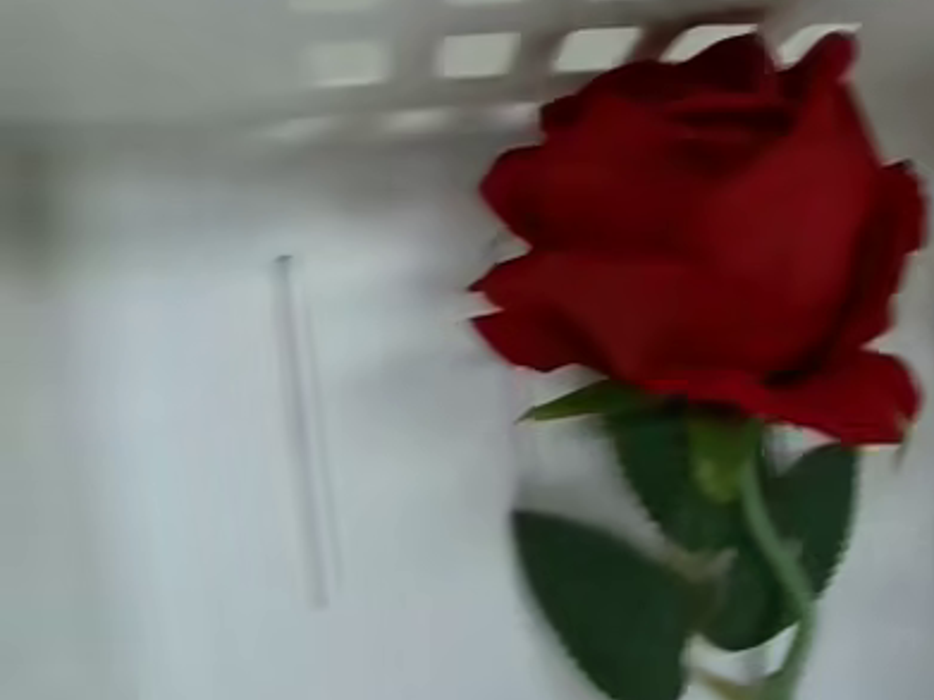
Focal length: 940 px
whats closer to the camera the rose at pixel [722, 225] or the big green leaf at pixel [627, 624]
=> the rose
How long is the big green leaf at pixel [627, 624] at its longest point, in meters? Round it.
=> about 0.05 m
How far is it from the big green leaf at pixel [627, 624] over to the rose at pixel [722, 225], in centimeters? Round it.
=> about 10 cm
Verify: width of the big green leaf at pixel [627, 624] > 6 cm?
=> no
